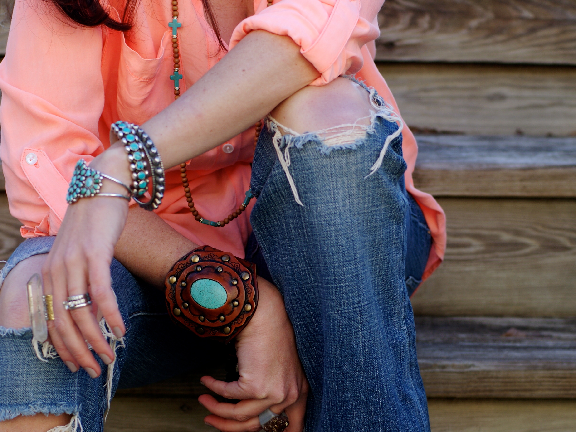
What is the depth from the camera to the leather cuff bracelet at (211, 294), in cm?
177.5
